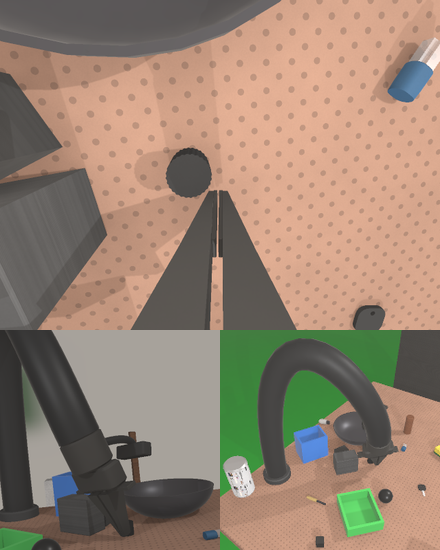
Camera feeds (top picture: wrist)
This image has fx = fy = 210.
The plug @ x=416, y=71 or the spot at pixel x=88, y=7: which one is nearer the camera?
I'd say the spot at pixel x=88, y=7.
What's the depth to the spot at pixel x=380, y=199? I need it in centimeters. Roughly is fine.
15 cm.
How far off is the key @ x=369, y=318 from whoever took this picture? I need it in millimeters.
Around 168 mm.
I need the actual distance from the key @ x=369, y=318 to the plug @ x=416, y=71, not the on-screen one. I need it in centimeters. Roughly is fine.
About 18 cm apart.
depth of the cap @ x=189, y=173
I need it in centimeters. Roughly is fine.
11 cm.
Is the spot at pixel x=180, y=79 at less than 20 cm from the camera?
Yes
